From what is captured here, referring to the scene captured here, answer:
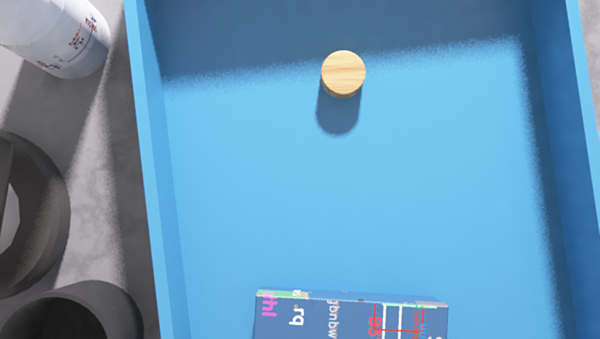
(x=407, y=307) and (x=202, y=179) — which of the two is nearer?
(x=407, y=307)

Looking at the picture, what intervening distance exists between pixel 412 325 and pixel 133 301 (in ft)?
0.681

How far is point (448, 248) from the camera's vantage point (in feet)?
1.885

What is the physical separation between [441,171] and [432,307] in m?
0.114

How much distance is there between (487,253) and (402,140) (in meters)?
0.105

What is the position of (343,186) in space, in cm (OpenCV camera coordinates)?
(3.3, 1.3, 57.7)

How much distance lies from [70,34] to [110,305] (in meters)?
0.181

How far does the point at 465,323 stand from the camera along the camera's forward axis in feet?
1.875

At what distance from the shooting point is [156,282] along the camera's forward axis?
502 mm

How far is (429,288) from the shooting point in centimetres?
57.3

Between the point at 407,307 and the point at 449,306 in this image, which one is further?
the point at 449,306

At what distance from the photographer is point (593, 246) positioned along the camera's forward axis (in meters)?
0.518

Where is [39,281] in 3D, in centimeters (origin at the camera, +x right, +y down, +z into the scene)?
(-19.5, 8.4, 57.6)

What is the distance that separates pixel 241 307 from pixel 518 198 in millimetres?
222

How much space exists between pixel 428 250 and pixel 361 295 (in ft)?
0.218

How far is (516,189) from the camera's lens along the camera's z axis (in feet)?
1.894

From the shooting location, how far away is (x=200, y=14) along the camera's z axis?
585 mm

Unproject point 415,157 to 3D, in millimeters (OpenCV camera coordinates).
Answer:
(87, -9, 579)

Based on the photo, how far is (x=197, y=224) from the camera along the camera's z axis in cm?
57.6

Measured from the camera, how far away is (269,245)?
0.575 metres
